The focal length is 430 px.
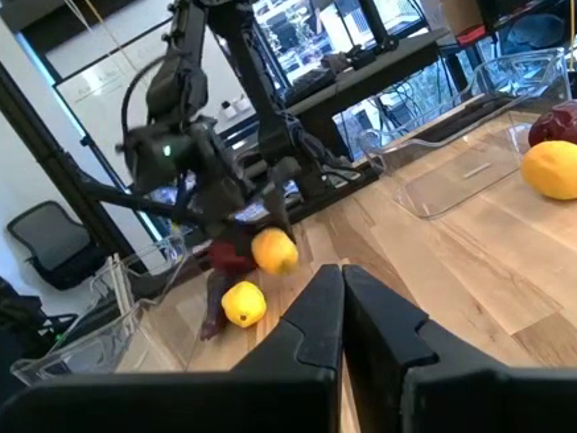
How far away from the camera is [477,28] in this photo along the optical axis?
2.106 metres

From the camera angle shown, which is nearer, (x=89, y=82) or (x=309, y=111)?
(x=309, y=111)

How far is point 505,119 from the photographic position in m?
0.682

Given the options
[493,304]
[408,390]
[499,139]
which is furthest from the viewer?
[499,139]

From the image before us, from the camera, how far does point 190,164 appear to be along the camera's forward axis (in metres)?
0.534

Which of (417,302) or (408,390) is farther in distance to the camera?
(417,302)

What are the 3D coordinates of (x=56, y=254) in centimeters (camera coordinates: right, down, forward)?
(-175.6, 28.3, 331.2)

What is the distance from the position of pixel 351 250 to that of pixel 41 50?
3.591m

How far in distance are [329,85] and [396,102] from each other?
17.7 cm

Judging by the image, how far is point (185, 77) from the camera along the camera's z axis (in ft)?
1.793

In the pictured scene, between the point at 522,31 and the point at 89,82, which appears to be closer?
the point at 522,31

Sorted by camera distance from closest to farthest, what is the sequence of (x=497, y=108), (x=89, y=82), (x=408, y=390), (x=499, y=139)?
(x=408, y=390) → (x=499, y=139) → (x=497, y=108) → (x=89, y=82)

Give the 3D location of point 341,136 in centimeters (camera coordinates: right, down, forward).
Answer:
(13.3, -20.0, 106.2)

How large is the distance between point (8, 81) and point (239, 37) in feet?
1.239

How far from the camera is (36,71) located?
3216 mm

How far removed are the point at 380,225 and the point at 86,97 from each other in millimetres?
3191

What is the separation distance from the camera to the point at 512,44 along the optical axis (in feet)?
7.862

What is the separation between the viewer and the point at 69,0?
3173mm

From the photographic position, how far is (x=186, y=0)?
0.625m

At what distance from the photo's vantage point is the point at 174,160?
0.507 m

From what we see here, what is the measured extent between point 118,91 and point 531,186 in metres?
3.233

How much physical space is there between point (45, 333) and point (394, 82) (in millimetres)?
915

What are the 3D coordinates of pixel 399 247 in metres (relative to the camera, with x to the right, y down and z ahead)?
(0.133, 0.037, 0.507)
